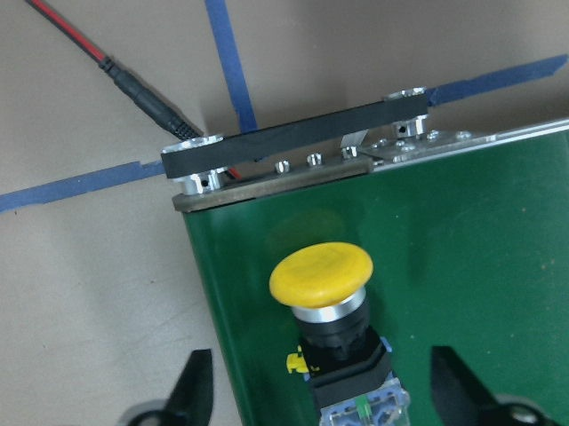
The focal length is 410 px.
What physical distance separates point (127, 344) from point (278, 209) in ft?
0.493

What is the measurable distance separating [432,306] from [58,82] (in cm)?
21.5

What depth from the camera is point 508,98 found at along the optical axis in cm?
23.9

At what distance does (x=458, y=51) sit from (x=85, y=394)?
11.85 inches

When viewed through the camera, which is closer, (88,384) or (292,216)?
(292,216)

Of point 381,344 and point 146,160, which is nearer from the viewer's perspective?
point 381,344

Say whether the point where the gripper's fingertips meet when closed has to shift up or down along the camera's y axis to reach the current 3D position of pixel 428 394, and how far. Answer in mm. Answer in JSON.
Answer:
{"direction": "down", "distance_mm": 28}

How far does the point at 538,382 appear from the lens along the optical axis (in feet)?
0.663

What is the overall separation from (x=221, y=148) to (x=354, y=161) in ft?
0.170

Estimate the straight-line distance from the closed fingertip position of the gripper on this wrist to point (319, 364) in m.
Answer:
0.005

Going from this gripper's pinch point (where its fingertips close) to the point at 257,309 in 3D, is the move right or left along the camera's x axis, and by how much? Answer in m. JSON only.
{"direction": "left", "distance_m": 0.025}

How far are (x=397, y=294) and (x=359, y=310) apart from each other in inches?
1.23

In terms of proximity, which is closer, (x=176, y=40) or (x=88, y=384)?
(x=176, y=40)

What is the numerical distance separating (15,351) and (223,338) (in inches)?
5.95

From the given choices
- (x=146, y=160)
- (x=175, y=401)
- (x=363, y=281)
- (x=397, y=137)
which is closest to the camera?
(x=175, y=401)

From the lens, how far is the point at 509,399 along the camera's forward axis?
201 millimetres

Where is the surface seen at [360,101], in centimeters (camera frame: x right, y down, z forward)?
(4.1, -6.3, 23.0)

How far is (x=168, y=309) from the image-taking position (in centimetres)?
24.8

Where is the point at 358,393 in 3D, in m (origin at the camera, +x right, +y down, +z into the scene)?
(0.028, 0.071, 0.163)

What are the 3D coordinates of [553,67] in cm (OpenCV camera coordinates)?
(15.4, -8.5, 23.8)

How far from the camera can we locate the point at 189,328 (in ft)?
0.827

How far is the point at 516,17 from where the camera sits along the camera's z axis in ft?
0.751

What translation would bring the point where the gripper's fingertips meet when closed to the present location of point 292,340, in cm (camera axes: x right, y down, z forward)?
(-1.0, -0.2, 2.1)

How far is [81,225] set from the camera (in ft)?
0.755

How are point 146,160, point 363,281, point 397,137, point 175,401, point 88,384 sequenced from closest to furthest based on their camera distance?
point 175,401
point 363,281
point 397,137
point 146,160
point 88,384

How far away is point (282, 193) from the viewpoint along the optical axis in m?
0.163

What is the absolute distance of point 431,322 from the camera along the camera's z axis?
0.188 metres
